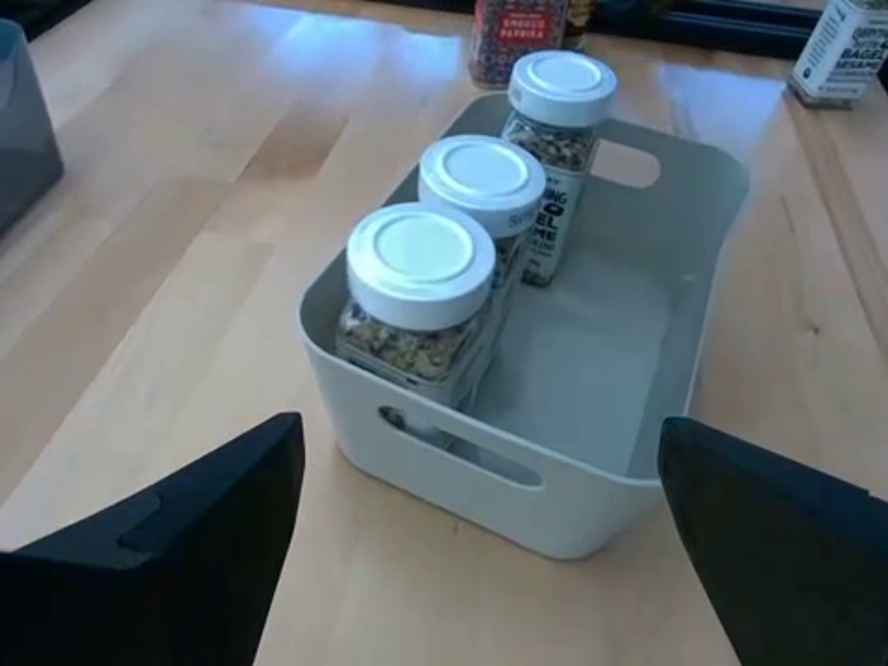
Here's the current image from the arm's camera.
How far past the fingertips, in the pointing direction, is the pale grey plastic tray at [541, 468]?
6.2 centimetres or so.
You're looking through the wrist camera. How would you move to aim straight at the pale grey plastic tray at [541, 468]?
Move 2.9 centimetres to the right and 4.5 centimetres down to align with the pale grey plastic tray at [541, 468].
